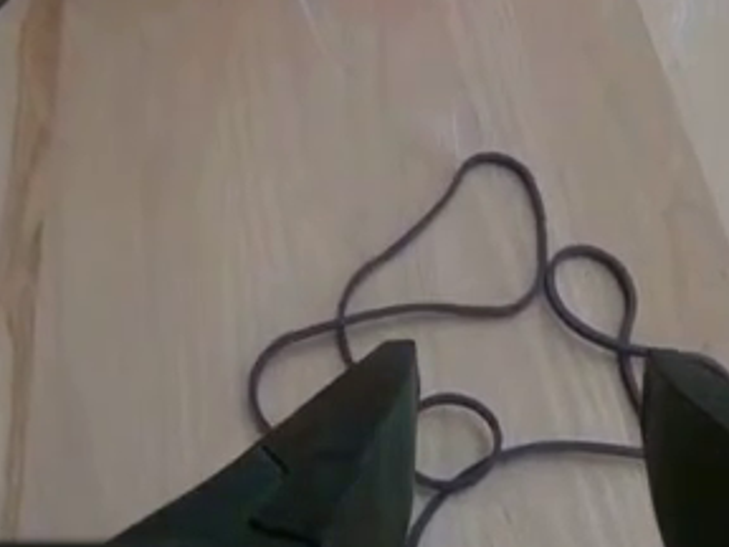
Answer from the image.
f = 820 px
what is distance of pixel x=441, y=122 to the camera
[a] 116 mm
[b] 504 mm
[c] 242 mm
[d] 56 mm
[c] 242 mm
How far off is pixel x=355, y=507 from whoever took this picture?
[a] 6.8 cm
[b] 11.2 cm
[a] 6.8 cm
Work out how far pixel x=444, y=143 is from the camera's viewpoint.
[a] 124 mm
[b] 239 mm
[b] 239 mm
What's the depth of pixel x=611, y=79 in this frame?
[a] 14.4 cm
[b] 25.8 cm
[b] 25.8 cm
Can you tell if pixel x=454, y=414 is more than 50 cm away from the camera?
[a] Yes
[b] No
[b] No
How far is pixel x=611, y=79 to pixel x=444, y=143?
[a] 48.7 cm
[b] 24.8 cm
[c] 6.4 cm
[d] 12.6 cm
[c] 6.4 cm
